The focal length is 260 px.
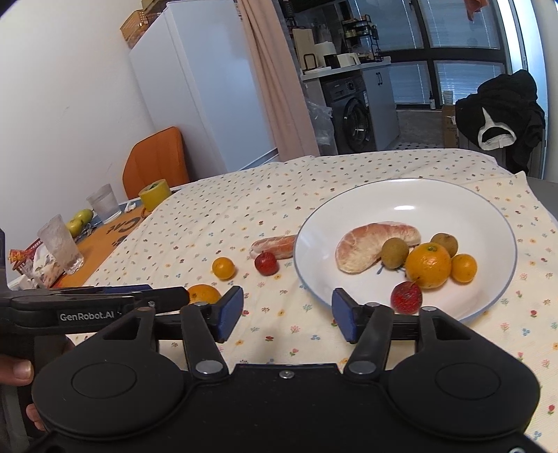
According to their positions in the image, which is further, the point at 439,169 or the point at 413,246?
the point at 439,169

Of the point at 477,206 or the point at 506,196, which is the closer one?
the point at 477,206

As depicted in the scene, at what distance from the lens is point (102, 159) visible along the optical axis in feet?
3.54

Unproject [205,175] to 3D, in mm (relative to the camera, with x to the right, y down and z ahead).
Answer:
(-384, -259, 1181)

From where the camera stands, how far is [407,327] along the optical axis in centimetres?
8.2

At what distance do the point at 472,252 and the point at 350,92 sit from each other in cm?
179.6

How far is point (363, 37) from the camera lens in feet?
6.70

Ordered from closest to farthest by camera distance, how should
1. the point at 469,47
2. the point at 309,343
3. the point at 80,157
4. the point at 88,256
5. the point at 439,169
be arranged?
the point at 309,343 < the point at 439,169 < the point at 88,256 < the point at 80,157 < the point at 469,47

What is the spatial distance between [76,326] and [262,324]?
0.507 feet

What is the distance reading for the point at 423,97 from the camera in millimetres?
2146

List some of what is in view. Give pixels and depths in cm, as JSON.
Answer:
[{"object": "strawberry", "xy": [406, 297], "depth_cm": 17.5}, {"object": "white plate", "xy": [464, 206], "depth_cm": 22.9}, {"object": "small orange fruit", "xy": [464, 267], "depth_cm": 17.3}, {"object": "pomelo segment", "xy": [362, 247], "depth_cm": 23.7}, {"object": "orange chair", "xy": [157, 160], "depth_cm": 114.6}, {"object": "large orange", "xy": [204, 293], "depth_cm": 23.1}]

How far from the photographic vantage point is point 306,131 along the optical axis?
50.83 inches

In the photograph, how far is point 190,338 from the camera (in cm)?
6.9

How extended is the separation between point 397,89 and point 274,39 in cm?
183.4

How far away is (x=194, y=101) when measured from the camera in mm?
942

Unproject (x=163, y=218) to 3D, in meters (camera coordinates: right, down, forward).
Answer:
(-0.248, -0.023, 0.482)

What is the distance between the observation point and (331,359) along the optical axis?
0.567ft

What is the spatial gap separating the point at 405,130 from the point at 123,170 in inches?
101.58
